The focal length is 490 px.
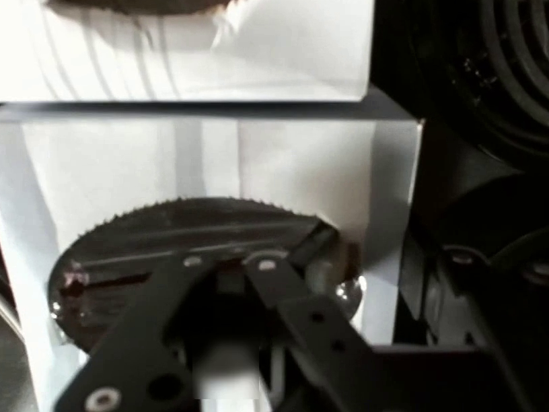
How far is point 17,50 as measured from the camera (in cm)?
12.2

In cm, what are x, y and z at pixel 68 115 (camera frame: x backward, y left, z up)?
(-13.0, 5.4, 2.4)

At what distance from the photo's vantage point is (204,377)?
11.9 cm

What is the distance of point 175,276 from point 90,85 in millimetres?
54

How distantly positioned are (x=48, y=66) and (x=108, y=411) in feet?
0.283

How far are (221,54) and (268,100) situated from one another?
0.67 inches

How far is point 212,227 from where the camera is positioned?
0.141 meters

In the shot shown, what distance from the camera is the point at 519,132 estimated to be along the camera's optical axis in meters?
0.278

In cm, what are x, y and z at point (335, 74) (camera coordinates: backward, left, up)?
(-12.8, -1.6, 3.5)

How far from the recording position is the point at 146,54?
12.3 cm

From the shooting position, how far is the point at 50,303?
146 mm

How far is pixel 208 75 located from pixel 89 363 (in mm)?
74

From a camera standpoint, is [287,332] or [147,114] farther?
[147,114]

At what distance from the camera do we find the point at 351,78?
0.129m

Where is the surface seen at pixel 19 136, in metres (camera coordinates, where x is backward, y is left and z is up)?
(-0.128, 0.066, 0.018)

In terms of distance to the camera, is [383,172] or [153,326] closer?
[153,326]

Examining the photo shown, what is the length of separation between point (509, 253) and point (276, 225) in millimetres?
223

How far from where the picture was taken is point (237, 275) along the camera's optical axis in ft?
0.416

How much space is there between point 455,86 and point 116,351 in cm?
23.6

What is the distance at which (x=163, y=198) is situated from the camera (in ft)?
0.455

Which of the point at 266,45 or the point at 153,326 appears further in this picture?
the point at 266,45
